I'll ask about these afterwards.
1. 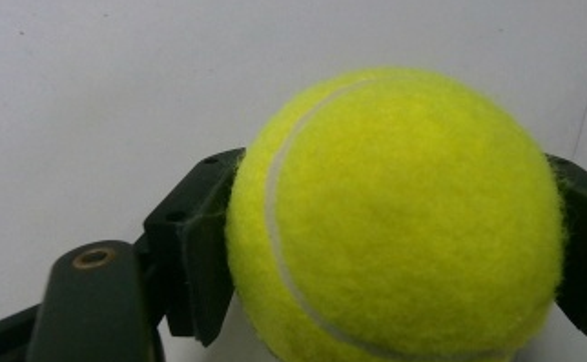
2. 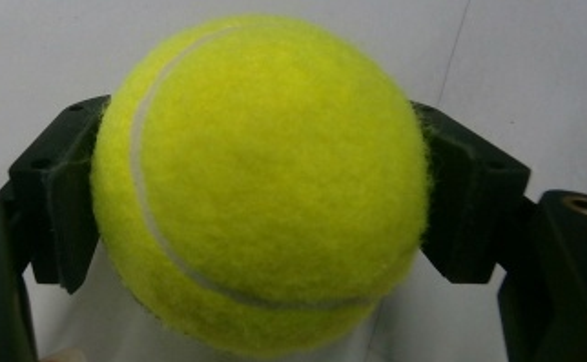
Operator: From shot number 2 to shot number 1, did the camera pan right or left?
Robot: left
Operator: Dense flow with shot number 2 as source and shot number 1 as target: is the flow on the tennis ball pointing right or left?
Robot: right
